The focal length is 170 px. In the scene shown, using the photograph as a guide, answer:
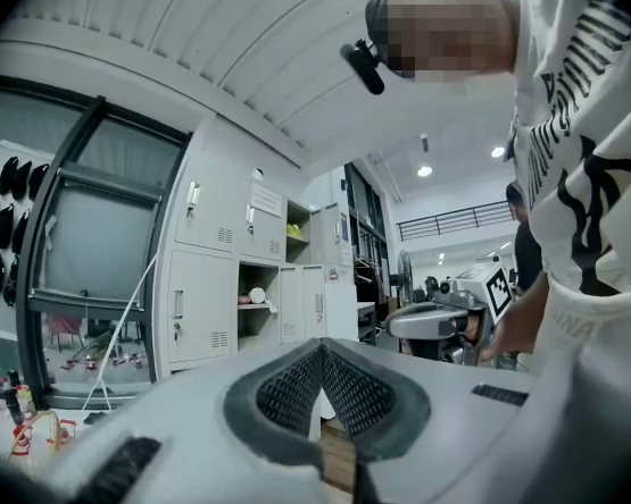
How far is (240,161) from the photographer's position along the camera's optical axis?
1364mm

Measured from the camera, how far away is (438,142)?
3.79 meters

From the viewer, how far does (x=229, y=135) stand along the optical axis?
1.29 m

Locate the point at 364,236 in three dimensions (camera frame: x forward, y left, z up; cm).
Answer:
(408.6, -119.0, 37.7)

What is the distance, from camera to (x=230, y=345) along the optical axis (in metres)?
0.65

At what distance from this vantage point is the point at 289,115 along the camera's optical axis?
1472mm

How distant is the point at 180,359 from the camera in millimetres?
477

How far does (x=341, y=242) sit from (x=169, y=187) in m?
1.37

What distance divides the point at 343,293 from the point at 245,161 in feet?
4.78

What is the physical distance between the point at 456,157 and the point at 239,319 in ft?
22.27

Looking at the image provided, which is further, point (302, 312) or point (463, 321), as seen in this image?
point (302, 312)

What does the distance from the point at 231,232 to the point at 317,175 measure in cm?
163.1

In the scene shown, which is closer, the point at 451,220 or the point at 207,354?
the point at 207,354

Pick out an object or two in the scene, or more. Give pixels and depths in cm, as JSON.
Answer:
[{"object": "closed door", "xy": [200, 313], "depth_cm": 58.3}, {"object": "open shelf", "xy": [256, 296], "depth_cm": 92.0}]

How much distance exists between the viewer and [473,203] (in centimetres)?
469.3

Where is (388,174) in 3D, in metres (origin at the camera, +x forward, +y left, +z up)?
(5.188, -2.408, 2.602)

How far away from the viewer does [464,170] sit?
4524mm
